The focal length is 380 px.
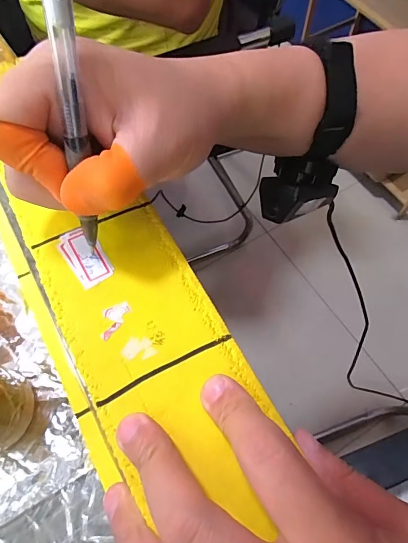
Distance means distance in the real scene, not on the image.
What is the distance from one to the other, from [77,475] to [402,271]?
1.17m

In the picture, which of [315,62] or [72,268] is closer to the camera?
[72,268]

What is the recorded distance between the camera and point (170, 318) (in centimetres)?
19.0

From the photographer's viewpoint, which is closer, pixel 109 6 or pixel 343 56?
pixel 343 56

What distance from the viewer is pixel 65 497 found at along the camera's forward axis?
0.21m

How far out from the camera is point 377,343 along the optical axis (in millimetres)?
1029

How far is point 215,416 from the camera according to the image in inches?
6.29

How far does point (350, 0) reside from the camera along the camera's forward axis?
113.0cm

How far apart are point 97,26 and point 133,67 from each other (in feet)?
1.69

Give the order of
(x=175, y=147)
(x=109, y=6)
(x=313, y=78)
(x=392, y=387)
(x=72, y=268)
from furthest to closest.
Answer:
(x=392, y=387), (x=109, y=6), (x=313, y=78), (x=72, y=268), (x=175, y=147)

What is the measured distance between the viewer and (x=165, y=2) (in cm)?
42.4

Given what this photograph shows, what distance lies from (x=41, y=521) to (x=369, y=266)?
1142 millimetres

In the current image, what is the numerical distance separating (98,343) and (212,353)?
56 millimetres

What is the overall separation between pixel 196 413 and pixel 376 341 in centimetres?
99.6

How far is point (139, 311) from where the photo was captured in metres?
0.19

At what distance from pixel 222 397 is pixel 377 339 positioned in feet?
3.29

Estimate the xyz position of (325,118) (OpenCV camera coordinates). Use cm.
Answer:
(7.9, -9.9, 25.5)

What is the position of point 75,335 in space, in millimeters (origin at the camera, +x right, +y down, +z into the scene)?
(-64, 33, 182)

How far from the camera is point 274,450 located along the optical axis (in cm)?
12.8

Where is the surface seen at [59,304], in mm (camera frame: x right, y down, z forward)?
(-75, 18, 189)

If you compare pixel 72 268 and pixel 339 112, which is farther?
pixel 339 112

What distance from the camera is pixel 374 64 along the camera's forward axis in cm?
25.9

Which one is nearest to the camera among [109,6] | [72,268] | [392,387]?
[72,268]
